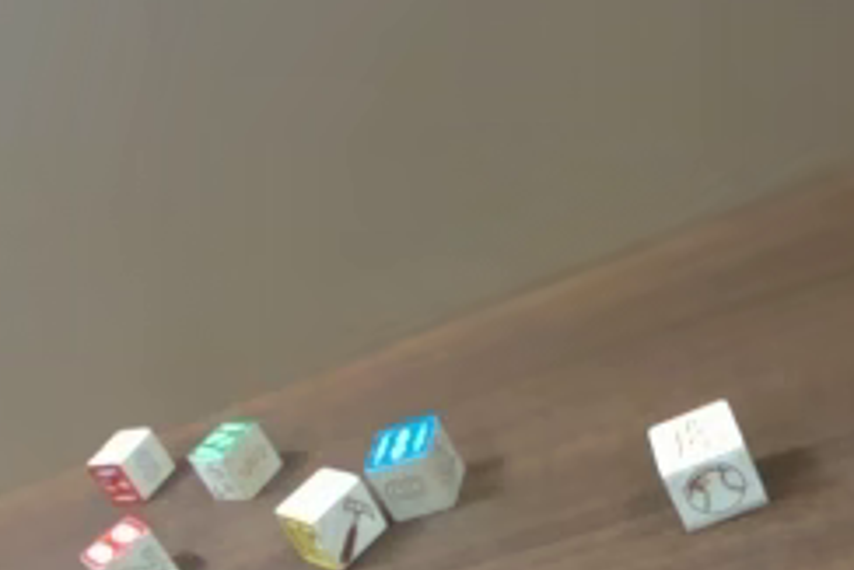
### Jaw opening for the blue-faced cube at (414, 466)? (Unit: meters)
My estimate is 0.04 meters.

### I need to know which of the blue-faced cube at (414, 466) and the shell-and-W cube at (232, 459) is farther from the camera.
The shell-and-W cube is further.

### Please give distance of the shell-and-W cube at (232, 459) from the blue-faced cube at (414, 466). (Unit: meters)
That's roughly 0.13 meters.

